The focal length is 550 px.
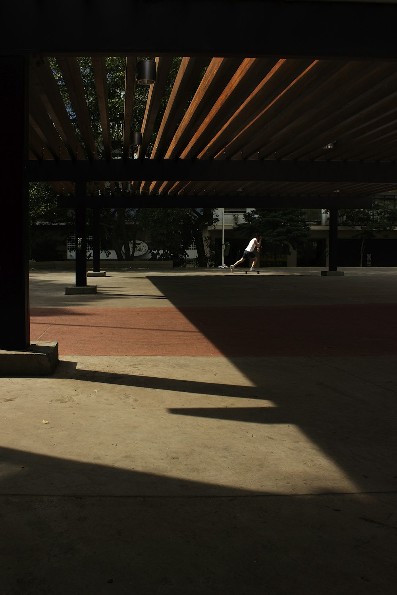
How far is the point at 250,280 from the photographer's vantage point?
21938 mm

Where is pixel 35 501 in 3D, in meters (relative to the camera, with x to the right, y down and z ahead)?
(-0.80, 1.00, 2.71)

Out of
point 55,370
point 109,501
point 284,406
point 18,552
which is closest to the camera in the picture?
point 18,552

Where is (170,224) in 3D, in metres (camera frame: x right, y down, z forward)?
(-1.80, -4.63, 34.97)

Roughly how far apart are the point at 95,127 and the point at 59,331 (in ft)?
80.5

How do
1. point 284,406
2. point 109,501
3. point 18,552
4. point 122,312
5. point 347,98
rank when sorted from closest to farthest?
point 18,552, point 109,501, point 284,406, point 347,98, point 122,312

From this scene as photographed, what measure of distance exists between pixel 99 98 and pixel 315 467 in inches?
273

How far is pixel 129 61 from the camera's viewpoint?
6.92 metres

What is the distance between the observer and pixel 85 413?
414cm

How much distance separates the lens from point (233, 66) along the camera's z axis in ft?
23.2

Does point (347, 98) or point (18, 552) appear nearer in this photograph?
point (18, 552)

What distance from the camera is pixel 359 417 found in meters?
4.12

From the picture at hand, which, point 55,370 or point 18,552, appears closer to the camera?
point 18,552

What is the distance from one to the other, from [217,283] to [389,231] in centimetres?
3173

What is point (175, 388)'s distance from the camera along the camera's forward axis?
16.3 feet

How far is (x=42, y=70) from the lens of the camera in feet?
24.0

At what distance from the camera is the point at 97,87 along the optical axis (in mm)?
7883

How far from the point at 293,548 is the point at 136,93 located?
26848 millimetres

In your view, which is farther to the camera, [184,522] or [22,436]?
[22,436]

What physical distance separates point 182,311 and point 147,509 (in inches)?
336

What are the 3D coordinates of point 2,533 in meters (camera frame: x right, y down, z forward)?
(-0.85, 1.03, 2.39)

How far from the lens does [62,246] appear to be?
44.2 meters

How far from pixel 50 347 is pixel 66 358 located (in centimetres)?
63
